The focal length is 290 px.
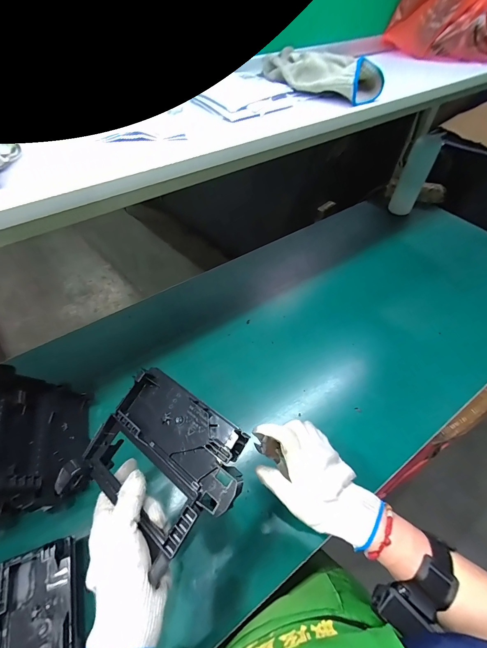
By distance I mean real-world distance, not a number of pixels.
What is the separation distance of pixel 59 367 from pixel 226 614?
0.51 m

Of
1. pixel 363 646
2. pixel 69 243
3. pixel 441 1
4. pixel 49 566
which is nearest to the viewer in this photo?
pixel 363 646

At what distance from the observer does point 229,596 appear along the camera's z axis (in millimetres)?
382

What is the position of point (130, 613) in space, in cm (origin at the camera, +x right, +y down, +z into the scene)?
(-9.8, 25.3, 25.3)

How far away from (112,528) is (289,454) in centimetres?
20.5

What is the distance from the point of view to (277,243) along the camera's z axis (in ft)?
2.61

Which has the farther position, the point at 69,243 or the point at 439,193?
the point at 69,243

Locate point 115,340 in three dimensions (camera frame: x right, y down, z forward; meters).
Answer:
(-0.294, 0.037, 0.667)

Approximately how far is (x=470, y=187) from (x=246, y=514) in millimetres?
1265

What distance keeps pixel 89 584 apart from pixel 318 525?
24.3 cm

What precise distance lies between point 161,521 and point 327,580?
293 millimetres

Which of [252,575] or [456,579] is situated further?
[252,575]

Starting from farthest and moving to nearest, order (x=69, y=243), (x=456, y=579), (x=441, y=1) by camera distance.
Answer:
(x=69, y=243) → (x=441, y=1) → (x=456, y=579)

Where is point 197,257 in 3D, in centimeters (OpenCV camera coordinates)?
(-34.5, -49.9, 216.2)

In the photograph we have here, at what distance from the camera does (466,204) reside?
1.10 metres

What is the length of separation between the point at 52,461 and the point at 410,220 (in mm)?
1051

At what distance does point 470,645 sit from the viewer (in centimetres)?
19.2

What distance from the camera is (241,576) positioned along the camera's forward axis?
39.6cm

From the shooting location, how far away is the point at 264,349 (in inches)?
24.29

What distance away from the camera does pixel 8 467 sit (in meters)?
0.39

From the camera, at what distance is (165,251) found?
2074 mm

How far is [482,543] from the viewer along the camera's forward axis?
43.84 inches
